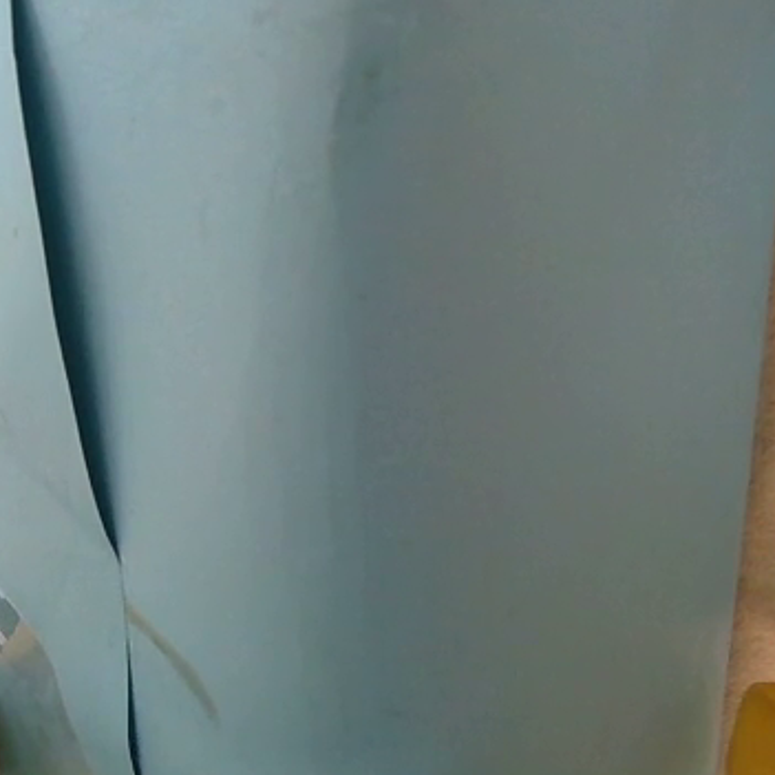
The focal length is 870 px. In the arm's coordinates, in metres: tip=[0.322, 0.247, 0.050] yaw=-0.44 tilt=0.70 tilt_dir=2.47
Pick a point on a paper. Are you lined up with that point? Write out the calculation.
Paper: at (429, 327)
Spot straight below the gripper: (363, 723)
Error right in the image: about 0.016 m
Error up in the image: about 0.047 m
Image right, in the arm's axes = (cos(yaw), sin(yaw)) = (cos(-0.44), sin(-0.44)) = (0.905, -0.426)
Image up, in the arm's axes = (-sin(yaw), cos(yaw)) = (0.426, 0.905)
Move = error right * image right + error up * image up = 0.016 * (0.905, -0.426) + 0.047 * (0.426, 0.905) = (0.035, 0.036) m
Goal = tip + move = (0.322, 0.247) + (0.035, 0.036) = (0.357, 0.283) m
Distance to move = sqrt(0.035^2 + 0.036^2) = 0.050 m
Lined up (within 0.02 m)? 0.050 >= 0.02, so no
